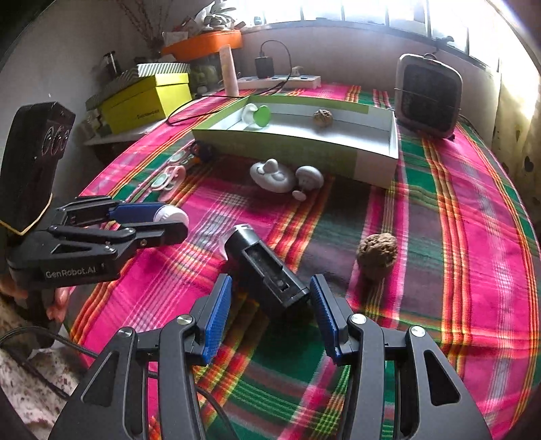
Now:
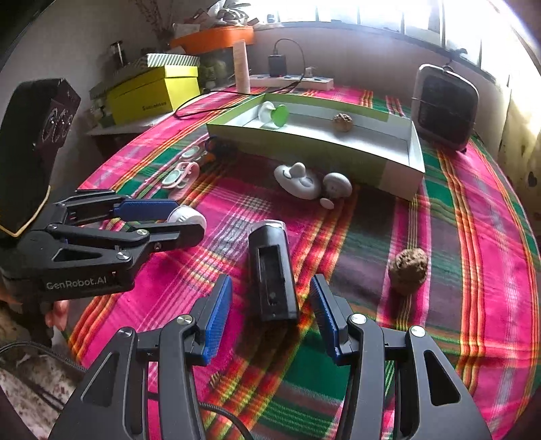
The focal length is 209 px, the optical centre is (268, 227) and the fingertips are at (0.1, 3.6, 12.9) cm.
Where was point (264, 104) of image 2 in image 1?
[247, 106]
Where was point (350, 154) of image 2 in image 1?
[328, 148]
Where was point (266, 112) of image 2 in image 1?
[249, 114]
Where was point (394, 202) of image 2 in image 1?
[369, 191]
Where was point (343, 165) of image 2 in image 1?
[319, 159]
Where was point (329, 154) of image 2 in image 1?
[308, 150]
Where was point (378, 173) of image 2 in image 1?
[353, 164]
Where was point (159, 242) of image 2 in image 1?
[145, 239]
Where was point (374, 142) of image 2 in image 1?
[354, 135]
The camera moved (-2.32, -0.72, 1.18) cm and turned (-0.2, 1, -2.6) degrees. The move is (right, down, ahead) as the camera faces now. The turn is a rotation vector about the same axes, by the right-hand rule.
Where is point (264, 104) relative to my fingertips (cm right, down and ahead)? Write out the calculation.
In image 1: (247, 106)
Lens distortion: too large to triangulate
Depth ≈ 26.2 cm
Right of the camera ≈ -0.6 cm
Down from the camera ≈ -17.6 cm
From the fingertips = (right, down, depth) - fingertips = (-0.6, -17.6, 26.2) - (0.1, 3.6, 12.9) = (-0.7, -21.2, 13.3) cm
Between the fingers? no
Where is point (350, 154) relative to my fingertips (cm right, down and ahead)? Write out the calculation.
In image 1: (328, 148)
Lens distortion: too large to triangulate
Depth ≈ 16.6 cm
Right of the camera ≈ 7.2 cm
Down from the camera ≈ -6.4 cm
From the fingertips = (right, down, depth) - fingertips = (7.2, -6.4, 16.6) - (0.1, 3.6, 12.9) = (7.1, -10.0, 3.7) cm
Between the fingers? no
